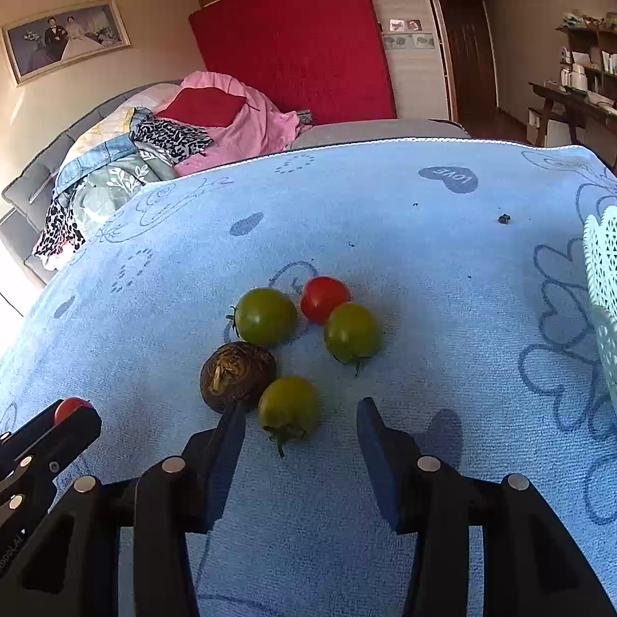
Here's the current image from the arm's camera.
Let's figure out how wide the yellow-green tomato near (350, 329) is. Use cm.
Around 2.9 centimeters, I'd say.
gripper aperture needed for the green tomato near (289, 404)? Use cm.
2.7 centimeters, roughly.
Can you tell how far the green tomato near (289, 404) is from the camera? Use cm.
12.7 centimeters or so.
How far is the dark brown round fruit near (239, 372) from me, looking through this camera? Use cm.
14.6 centimeters.
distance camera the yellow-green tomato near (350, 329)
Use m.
The depth is 0.144 meters.
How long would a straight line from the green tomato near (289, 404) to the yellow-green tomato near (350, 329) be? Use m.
0.046 meters
